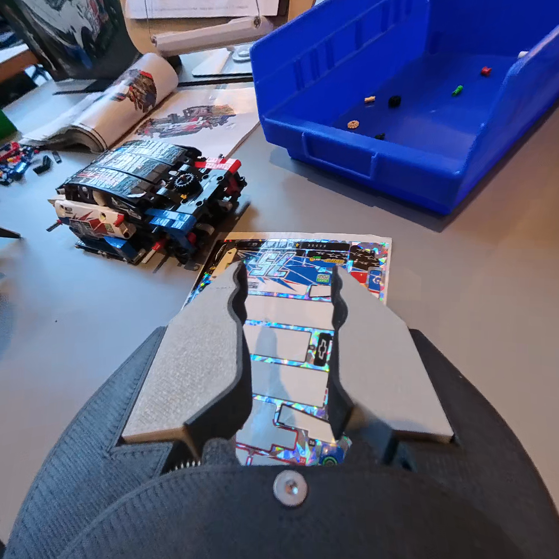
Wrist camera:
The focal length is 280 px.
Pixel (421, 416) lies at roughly 6.3 centimeters from the camera.
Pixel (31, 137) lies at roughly 55.3 centimeters from the camera.
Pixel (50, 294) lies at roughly 29.1 centimeters from the camera.
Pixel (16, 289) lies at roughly 31.1 centimeters from the camera.
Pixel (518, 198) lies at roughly 21.4 centimeters from the camera.
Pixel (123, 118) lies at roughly 45.8 centimeters from the camera.
